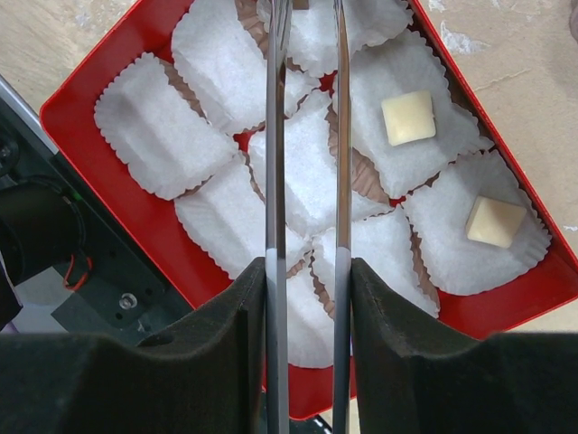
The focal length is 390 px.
point (360, 92)–point (390, 280) distance (centimetres) = 12.2
depth excess of point (390, 280) over point (513, 60) (centimetres) = 4.4
camera depth of point (387, 132) (centimetres) = 22.5
true distance point (387, 132) to point (118, 74) (centimetres) = 16.9
far object point (11, 130) vs point (360, 92) = point (11, 130)
true distance point (11, 130) to point (197, 51) (centimetres) = 15.7
range to point (118, 74) (centimetres) = 25.0
